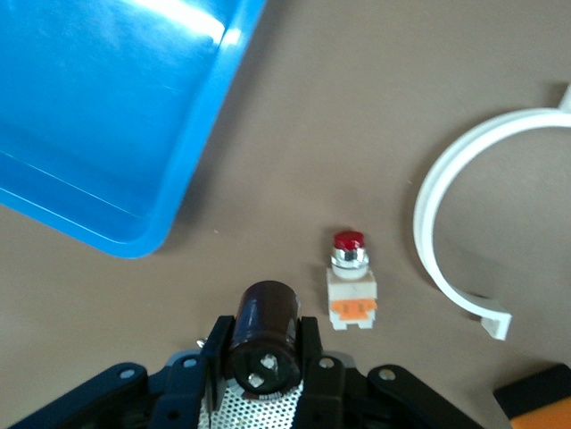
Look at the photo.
Looking at the capacitor, how wide is it in metres?
0.025 m

What is the longest measurement of the capacitor in metres?
0.049 m

